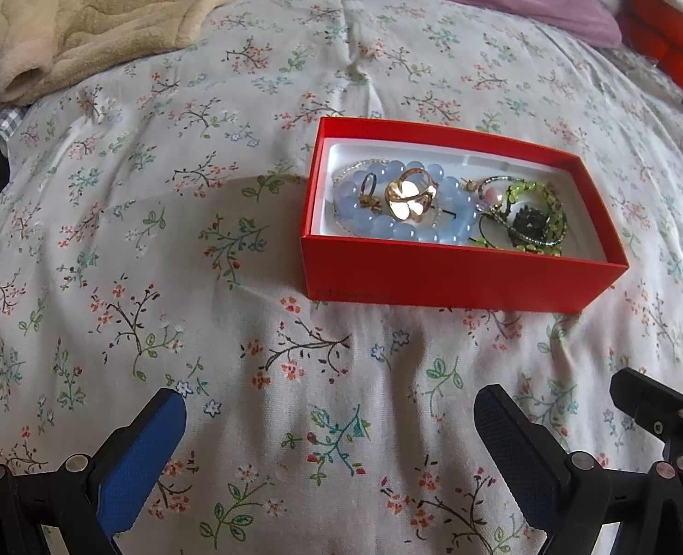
Input: Tell me if the red box at [462, 275] is nearer to the camera than 23 cm. Yes or no?
Output: Yes
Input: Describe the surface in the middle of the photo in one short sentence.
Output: It is a white fabric, likely a bed cover, printed with small flowers and leafy sprigs.
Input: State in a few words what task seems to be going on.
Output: Possibly picking up or sorting jewelry
Input: How far off is pixel [269, 217] from pixel [69, 423]?
Output: 18.5 cm
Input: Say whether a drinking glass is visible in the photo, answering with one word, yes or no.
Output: No
